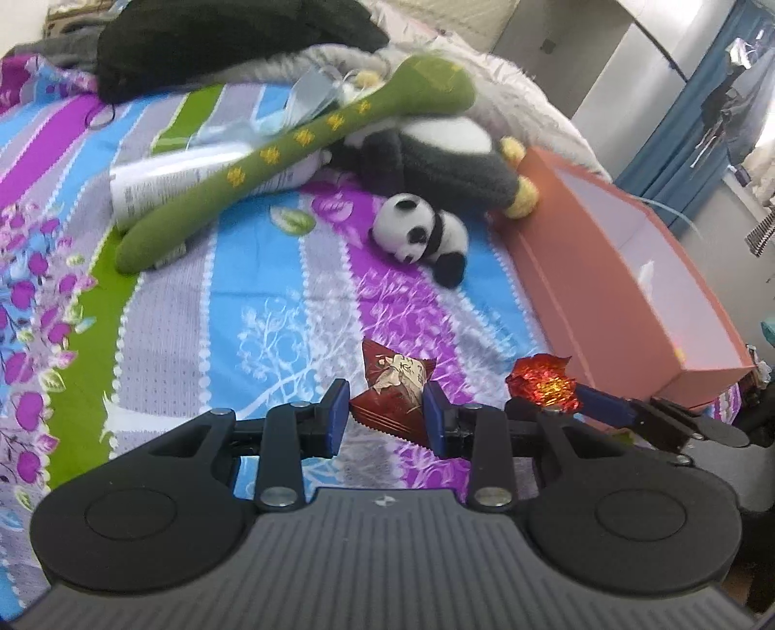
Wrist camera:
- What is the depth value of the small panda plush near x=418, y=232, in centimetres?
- Approximately 32.2 centimetres
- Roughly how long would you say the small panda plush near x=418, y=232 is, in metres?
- Approximately 0.100 metres
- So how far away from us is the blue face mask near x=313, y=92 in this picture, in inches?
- Approximately 11.9 inches
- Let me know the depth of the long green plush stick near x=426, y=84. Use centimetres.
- Approximately 36.0 centimetres
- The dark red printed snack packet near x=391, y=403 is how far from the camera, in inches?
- Approximately 5.7 inches
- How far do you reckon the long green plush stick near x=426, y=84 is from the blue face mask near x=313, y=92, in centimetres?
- Approximately 13.8 centimetres
